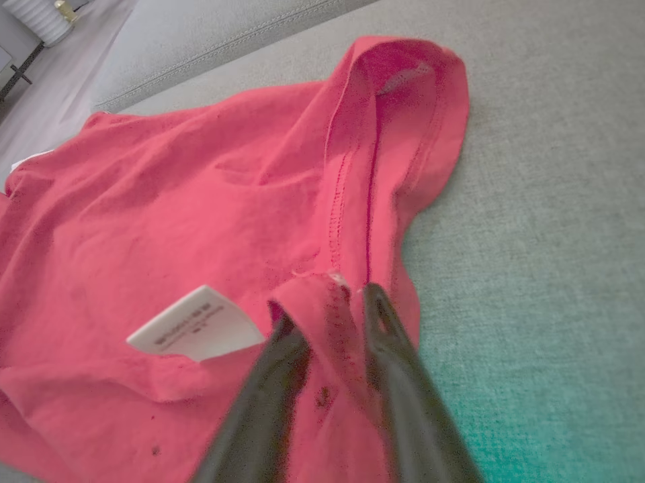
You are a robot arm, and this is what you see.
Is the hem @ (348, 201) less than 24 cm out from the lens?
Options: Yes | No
Yes
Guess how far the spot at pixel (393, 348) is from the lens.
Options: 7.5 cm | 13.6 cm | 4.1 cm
7.5 cm
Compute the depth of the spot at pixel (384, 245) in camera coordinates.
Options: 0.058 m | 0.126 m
0.126 m
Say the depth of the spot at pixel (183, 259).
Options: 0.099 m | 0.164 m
0.164 m
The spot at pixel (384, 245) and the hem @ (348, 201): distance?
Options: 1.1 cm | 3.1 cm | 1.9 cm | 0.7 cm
3.1 cm
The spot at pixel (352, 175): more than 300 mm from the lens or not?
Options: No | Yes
No
